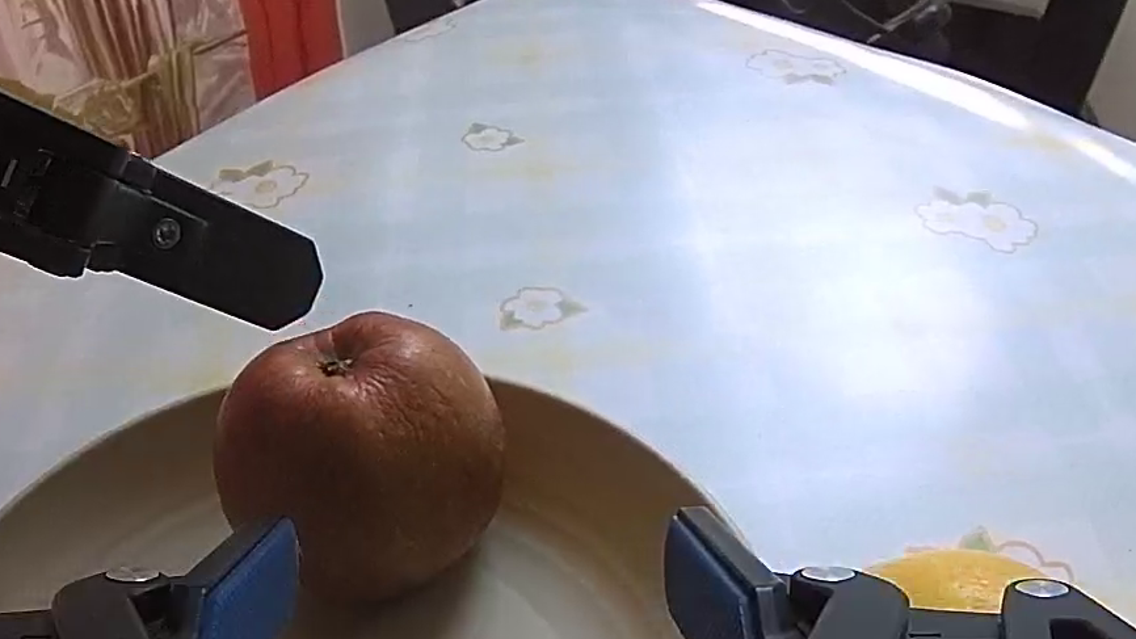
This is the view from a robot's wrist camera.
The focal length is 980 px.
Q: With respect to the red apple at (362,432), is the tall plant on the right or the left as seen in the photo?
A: Left.
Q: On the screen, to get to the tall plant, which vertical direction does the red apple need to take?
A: Up.
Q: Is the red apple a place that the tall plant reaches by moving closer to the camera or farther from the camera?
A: Closer.
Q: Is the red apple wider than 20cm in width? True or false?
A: False.
